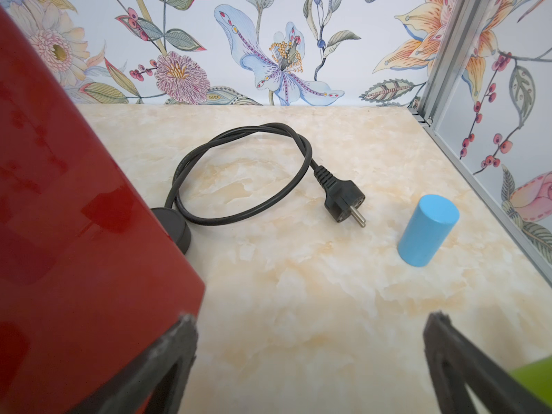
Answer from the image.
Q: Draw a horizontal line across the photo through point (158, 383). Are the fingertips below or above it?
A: Above.
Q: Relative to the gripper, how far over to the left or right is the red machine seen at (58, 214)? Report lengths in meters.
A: left 0.087
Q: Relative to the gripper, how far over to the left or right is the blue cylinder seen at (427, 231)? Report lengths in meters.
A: right 0.091
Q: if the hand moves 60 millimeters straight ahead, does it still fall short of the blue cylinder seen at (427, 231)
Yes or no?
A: Yes.
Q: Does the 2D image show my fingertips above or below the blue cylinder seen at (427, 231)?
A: Below.
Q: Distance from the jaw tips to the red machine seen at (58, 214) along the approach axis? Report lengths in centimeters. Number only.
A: 0.5
